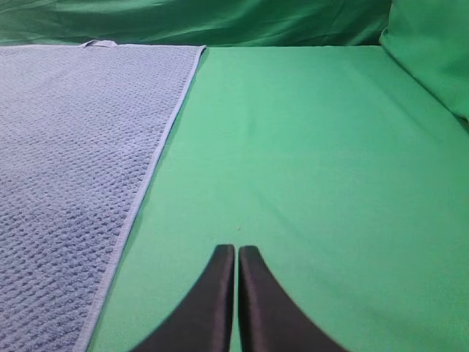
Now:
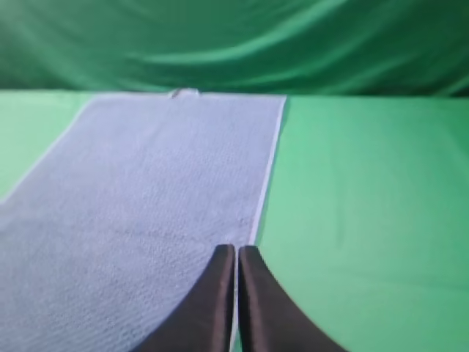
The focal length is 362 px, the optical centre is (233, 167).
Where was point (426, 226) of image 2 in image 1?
[336, 120]
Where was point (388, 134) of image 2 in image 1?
[300, 66]
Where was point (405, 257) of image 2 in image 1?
[317, 140]
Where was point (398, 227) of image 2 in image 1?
[310, 122]
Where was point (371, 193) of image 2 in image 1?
[285, 102]
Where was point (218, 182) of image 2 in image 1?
[130, 100]
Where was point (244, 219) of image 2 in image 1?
[157, 124]
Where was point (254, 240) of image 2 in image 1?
[167, 138]
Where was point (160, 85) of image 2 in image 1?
[73, 39]
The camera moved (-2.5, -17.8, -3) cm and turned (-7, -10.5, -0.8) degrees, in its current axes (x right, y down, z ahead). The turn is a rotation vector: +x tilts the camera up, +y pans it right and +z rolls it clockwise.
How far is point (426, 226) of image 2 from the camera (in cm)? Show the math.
Same point in image 1: (336, 120)
Lens distortion: small
Corrected for the turn = (336, 120) rotated by (7, 10.5, 0.8) degrees = (417, 71)
Disparity in y = 71 - 226 = -155 px
Pixels from centre = 71 - 167 = -96 px
Depth = (focal length * move down - pixels from centre * move ahead) / disparity = (362 * (-17.8) - (-96) * (-3)) / (-155) = (-6443.6 - 288) / (-155) = -6731.6 / (-155) = 43.4 cm
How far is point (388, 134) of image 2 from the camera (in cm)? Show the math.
Same point in image 1: (300, 66)
Lens distortion: small
Corrected for the turn = (300, 66) rotated by (7, 10.5, 0.8) degrees = (379, 11)
Disparity in y = 11 - 134 = -123 px
Pixels from centre = 11 - 167 = -156 px
Depth = (focal length * move down - pixels from centre * move ahead) / disparity = (362 * (-17.8) - (-156) * (-3)) / (-123) = (-6443.6 - 468) / (-123) = -6911.6 / (-123) = 56.2 cm
